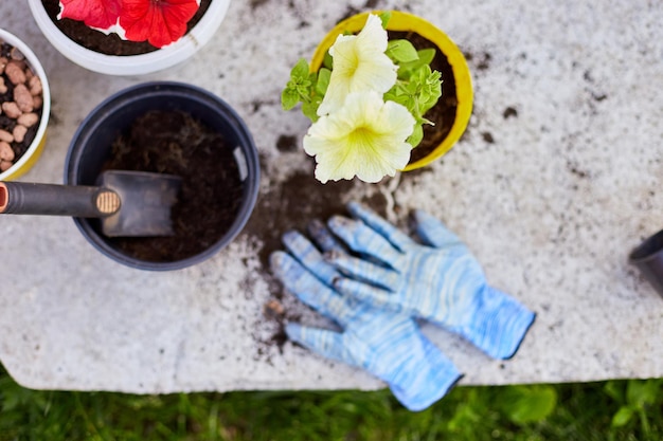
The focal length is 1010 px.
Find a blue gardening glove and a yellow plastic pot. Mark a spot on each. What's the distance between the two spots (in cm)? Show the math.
Blue gardening glove: at (426, 279), depth ≈ 103.9 cm
Yellow plastic pot: at (442, 44), depth ≈ 97.0 cm
Offset in the image plane ≈ 23.1 cm
Depth offset = 103.9 - 97.0 = 6.9 cm
Distance = sqrt(offset in the image plane^2 + depth offset^2) = sqrt(23.1^2 + 6.9^2) = 24.1 cm
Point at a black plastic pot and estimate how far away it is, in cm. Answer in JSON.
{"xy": [122, 117], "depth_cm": 98.0}
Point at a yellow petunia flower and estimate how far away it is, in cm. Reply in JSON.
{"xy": [361, 140], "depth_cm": 79.5}
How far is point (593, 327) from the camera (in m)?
1.061
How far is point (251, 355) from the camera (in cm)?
105.5
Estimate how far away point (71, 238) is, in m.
1.043
